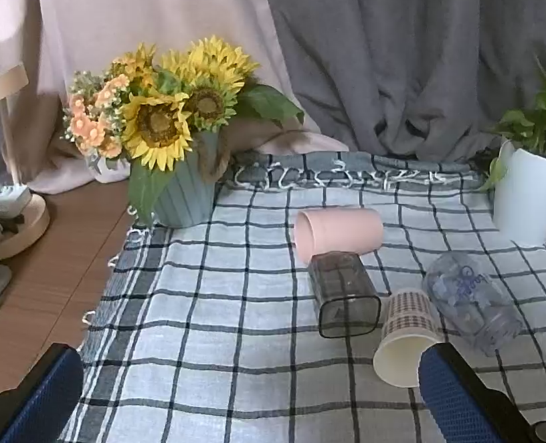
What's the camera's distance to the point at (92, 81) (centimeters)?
45.0 centimeters
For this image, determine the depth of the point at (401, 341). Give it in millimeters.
357 millimeters
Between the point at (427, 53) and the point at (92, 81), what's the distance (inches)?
19.5 inches
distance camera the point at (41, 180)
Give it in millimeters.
745 millimeters
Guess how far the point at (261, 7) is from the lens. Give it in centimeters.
62.8 centimeters
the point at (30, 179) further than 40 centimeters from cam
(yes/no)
yes
